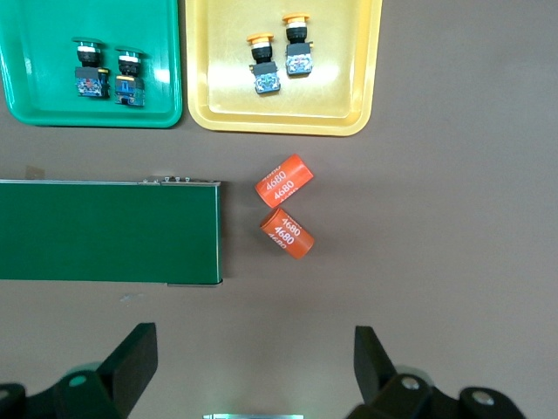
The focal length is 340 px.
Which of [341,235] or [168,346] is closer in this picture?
[341,235]

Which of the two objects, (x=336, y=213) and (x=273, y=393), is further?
(x=273, y=393)

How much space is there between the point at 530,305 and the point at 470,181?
0.268m

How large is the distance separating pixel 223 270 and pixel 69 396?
48.7cm

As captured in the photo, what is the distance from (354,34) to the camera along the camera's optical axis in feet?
1.591

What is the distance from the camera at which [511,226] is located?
1.855 feet

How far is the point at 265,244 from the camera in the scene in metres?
0.571

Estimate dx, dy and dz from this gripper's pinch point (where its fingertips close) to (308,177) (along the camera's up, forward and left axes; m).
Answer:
(0.110, 0.343, -0.051)

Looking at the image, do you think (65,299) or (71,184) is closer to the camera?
(71,184)

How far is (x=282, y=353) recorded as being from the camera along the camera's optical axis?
24.65 inches

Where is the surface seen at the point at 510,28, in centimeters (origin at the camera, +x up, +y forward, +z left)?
(26.6, 48.7, -33.3)

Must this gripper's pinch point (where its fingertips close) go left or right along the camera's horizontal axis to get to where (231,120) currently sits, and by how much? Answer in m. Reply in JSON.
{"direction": "left", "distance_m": 0.063}

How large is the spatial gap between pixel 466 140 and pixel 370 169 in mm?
155

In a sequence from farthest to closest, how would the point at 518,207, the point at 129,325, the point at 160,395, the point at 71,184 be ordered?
the point at 160,395, the point at 129,325, the point at 518,207, the point at 71,184

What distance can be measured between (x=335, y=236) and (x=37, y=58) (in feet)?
1.731

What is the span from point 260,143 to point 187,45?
0.170m

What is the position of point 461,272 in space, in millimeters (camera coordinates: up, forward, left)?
(-108, 587, -316)

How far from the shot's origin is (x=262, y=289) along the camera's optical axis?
592 millimetres

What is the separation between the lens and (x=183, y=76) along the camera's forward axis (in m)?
0.497

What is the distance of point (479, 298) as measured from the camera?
60.0cm

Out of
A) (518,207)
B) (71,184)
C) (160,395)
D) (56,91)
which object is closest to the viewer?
(71,184)

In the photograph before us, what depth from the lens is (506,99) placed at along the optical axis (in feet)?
1.682

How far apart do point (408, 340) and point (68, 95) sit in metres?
0.704

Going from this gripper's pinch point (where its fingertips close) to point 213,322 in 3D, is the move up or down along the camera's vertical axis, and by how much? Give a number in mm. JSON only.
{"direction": "down", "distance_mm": 141}

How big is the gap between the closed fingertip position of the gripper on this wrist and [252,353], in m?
0.508

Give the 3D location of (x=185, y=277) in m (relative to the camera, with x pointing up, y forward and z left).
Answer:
(-0.100, 0.508, 0.145)

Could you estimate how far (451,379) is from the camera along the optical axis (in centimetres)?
64.4
